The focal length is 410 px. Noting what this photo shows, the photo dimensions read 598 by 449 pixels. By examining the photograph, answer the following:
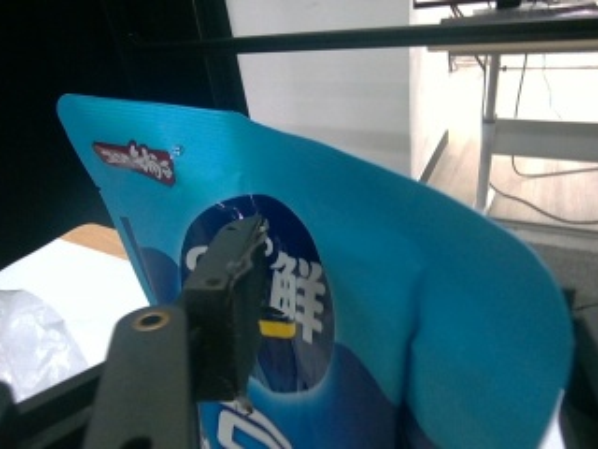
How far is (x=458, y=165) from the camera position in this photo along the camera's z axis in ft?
6.659

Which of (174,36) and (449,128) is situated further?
(449,128)

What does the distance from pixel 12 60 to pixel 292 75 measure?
94.8 cm

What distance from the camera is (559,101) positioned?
1.756m

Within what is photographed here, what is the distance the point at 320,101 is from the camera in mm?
1703

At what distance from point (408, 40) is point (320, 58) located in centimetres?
78.7

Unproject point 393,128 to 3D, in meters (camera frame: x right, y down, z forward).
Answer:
(0.381, -0.388, 1.616)

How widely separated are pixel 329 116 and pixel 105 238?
126.5cm

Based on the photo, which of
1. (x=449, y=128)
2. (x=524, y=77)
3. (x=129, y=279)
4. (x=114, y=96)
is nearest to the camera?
(x=129, y=279)

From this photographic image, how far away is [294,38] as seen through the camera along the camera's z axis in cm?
101.5

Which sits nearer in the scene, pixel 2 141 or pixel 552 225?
pixel 2 141

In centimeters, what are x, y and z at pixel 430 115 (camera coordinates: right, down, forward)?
(60.8, -50.4, 183.8)

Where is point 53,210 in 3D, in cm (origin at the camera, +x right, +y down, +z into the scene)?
(-80.5, -4.6, 137.7)

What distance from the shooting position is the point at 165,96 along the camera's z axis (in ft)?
4.593

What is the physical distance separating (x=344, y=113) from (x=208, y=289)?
1.685m

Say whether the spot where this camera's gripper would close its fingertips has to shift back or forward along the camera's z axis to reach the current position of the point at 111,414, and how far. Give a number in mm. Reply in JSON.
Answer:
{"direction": "back", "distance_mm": 58}

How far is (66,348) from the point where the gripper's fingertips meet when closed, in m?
0.368

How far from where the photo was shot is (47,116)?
1305 millimetres

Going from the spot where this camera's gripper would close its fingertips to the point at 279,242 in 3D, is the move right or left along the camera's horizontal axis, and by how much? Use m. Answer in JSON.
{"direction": "left", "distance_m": 0.020}

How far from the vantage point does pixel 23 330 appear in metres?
0.354

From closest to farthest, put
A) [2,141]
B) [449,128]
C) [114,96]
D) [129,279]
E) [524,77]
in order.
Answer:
[129,279]
[2,141]
[114,96]
[524,77]
[449,128]

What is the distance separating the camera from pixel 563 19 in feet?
2.320

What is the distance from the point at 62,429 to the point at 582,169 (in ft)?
7.389

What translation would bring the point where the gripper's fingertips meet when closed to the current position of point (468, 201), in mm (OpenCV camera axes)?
(728, -109, 1630)

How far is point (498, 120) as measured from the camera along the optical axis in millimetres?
1429

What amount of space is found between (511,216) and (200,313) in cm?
175.5
